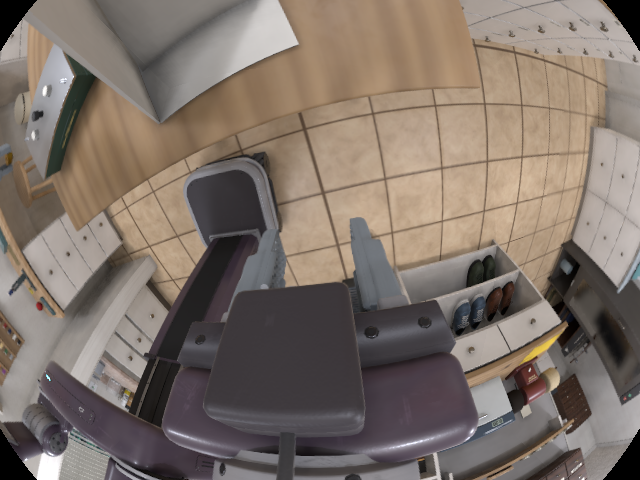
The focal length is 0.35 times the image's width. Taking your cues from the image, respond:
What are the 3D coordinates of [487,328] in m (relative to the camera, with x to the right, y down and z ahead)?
(0.836, 0.442, 0.837)

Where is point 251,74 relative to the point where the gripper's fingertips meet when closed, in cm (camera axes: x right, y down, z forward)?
(-7.1, -17.9, 2.9)

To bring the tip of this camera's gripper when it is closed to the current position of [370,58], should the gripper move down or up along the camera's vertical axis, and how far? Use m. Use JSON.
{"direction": "up", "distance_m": 0.193}

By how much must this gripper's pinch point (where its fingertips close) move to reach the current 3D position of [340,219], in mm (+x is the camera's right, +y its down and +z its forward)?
(116, -114, 1076)

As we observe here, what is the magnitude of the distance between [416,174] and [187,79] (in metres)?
1.133

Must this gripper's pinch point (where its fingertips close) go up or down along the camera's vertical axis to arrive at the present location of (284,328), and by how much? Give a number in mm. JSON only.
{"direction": "down", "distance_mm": 19}

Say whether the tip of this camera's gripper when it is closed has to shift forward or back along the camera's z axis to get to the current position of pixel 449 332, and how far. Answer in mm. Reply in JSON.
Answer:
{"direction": "back", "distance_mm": 101}

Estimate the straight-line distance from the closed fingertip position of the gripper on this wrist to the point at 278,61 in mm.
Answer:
195

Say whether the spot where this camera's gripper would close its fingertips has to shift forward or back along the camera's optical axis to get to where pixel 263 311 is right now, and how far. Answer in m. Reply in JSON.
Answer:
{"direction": "back", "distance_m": 0.108}

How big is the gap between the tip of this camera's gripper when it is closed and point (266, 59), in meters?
0.201

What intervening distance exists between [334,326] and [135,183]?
0.362m

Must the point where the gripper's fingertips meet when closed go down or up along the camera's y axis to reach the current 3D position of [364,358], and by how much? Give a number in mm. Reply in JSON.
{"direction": "down", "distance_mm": 34}

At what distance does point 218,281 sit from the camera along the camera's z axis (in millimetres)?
716

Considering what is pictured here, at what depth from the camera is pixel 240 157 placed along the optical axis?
942 mm

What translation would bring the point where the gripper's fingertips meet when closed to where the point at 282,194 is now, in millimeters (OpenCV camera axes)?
(-195, -240, 993)

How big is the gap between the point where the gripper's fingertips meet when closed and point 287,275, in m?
1.342

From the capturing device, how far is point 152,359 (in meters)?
0.449

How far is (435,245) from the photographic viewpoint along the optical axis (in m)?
1.332

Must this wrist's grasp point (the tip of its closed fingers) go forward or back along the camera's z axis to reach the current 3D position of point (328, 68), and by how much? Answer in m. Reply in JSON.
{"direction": "forward", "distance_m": 0.029}

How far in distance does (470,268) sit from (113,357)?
2536mm
